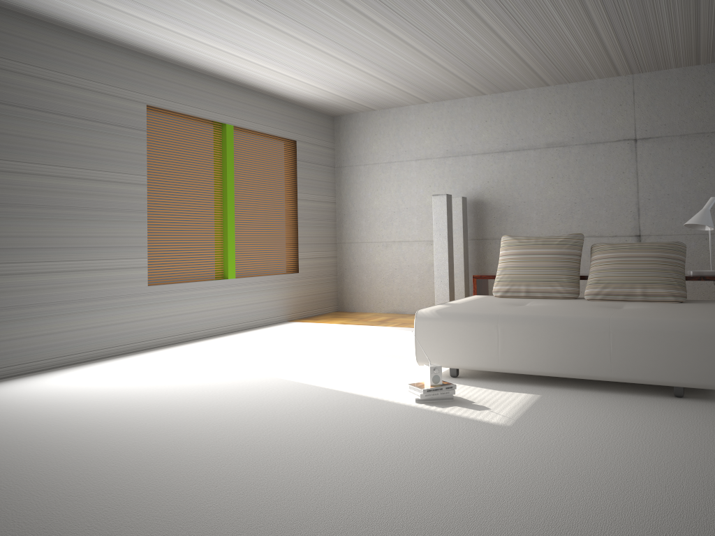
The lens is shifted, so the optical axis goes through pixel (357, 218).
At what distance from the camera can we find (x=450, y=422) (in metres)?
3.61

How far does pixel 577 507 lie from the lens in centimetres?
242

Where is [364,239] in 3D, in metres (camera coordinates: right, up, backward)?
(0.10, -0.32, -9.67)

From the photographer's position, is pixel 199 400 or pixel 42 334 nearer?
pixel 199 400

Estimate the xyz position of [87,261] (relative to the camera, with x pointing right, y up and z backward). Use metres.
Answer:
(-2.57, -0.41, -5.88)

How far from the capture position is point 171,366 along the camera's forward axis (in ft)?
18.1

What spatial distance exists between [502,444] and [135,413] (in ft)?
7.56

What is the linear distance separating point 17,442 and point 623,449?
127 inches

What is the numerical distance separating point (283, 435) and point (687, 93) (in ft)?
21.8

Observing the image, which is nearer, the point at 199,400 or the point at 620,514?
the point at 620,514

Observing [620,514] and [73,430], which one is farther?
[73,430]

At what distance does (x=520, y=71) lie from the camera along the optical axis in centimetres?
760

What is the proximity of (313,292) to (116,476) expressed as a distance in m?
6.40

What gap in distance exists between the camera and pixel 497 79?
7.97 metres

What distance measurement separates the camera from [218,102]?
7577 millimetres

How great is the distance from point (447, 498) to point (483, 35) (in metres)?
4.86

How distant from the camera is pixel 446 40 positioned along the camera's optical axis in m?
6.39

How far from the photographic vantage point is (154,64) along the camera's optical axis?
671 cm

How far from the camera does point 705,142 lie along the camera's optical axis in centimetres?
744

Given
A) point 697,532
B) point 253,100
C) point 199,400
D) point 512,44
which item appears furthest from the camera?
point 253,100

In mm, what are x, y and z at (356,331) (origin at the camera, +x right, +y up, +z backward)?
(-13, -1372, -7477)

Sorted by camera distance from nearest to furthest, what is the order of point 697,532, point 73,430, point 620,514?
1. point 697,532
2. point 620,514
3. point 73,430

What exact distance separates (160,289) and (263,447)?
3.82m
